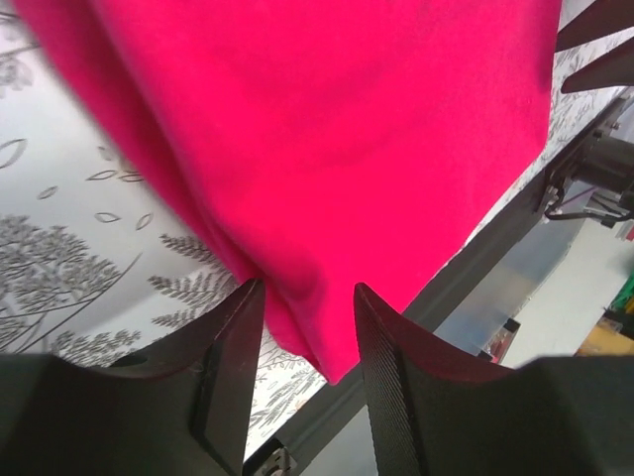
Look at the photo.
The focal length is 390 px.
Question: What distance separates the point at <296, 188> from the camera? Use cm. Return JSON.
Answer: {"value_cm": 14.4}

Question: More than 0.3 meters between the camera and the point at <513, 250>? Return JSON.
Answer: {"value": true}

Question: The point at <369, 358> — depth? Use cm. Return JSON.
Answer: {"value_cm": 9.9}

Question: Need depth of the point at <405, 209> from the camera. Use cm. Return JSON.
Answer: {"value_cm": 19.3}

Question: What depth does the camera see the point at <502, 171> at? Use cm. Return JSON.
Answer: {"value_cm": 25.0}

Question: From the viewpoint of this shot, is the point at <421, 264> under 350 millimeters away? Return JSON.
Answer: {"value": true}

